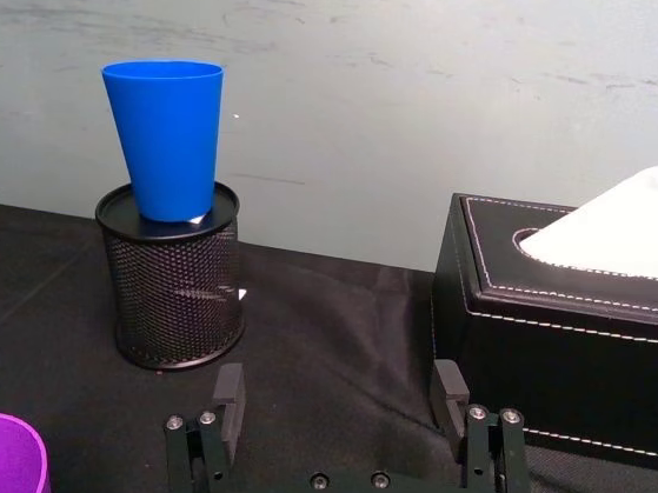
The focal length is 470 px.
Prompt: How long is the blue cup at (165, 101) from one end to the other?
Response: 3.7 in

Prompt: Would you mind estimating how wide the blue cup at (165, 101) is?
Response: 2.0 in

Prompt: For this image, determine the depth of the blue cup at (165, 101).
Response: 8.9 in

